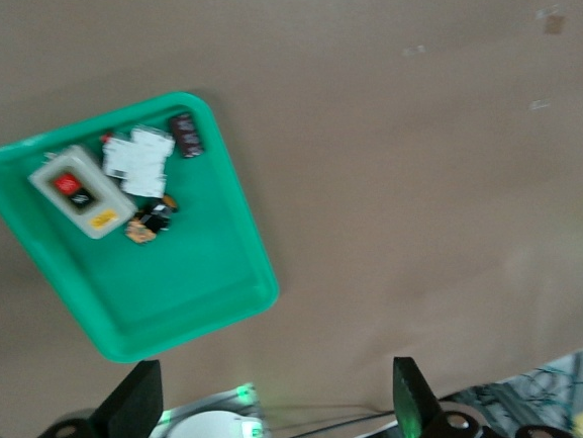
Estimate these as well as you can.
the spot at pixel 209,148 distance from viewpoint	19.2 inches
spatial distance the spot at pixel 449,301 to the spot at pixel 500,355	9.5 inches
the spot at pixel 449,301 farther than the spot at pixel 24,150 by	11.5 inches
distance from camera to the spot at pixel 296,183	21.8 inches
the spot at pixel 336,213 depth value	23.3 inches
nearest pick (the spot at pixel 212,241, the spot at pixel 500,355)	the spot at pixel 212,241
